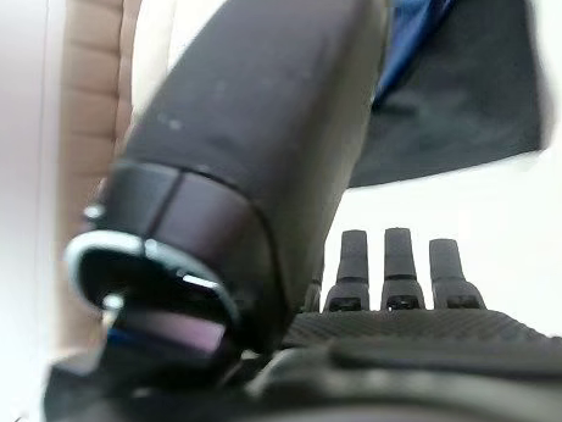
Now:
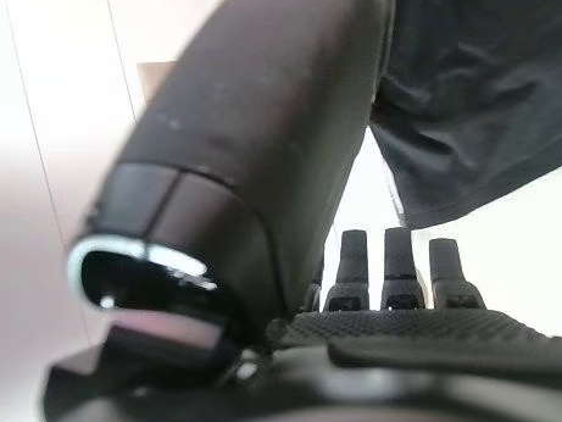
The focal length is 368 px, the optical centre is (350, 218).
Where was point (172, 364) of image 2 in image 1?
on the gripper
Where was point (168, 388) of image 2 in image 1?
on the gripper
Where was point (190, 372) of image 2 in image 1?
on the gripper
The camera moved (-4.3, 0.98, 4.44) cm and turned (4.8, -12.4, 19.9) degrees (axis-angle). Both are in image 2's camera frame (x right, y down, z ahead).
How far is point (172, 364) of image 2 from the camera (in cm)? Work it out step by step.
In image 1: it moves with the camera, so can't triangulate
Depth ≈ 5.1 cm
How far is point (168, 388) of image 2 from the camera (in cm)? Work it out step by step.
In image 1: it moves with the camera, so can't triangulate
Depth ≈ 5.1 cm
